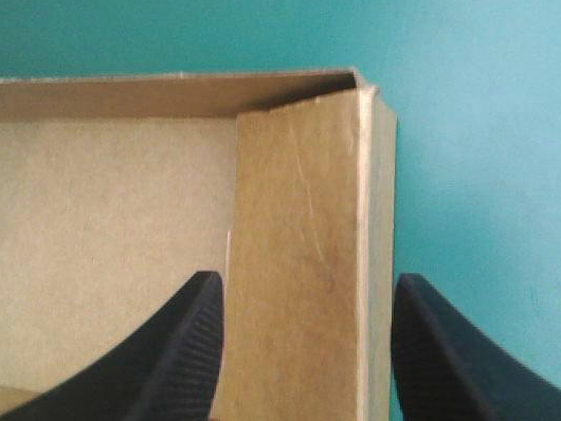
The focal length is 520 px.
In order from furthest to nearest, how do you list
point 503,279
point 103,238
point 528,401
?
1. point 103,238
2. point 503,279
3. point 528,401

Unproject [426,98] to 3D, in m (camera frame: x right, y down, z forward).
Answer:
(0.077, -0.059, 0.270)

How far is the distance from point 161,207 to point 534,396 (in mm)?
266

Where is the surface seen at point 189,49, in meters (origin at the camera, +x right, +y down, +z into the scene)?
(-0.054, -0.097, 0.311)

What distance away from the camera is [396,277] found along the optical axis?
277 millimetres

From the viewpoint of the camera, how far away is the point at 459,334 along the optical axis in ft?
0.301

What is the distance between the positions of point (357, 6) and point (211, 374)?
0.746 ft

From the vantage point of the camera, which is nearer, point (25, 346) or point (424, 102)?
point (424, 102)

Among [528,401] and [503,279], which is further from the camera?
[503,279]

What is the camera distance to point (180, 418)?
0.298ft

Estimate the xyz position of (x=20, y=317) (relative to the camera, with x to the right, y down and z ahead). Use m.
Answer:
(-0.165, 0.068, 0.348)

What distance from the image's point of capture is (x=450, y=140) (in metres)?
0.267

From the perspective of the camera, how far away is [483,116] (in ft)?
0.857

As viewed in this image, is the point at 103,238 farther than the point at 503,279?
Yes

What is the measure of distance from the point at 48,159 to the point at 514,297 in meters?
0.285

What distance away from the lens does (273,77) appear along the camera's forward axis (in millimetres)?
212

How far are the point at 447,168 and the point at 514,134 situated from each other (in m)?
0.037

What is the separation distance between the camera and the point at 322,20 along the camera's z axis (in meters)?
0.285

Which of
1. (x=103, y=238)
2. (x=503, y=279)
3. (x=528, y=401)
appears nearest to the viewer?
(x=528, y=401)

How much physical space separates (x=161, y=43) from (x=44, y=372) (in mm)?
216

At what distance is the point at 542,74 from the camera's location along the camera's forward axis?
0.825 ft

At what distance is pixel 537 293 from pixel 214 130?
0.629ft

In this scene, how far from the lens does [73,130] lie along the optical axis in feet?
1.094
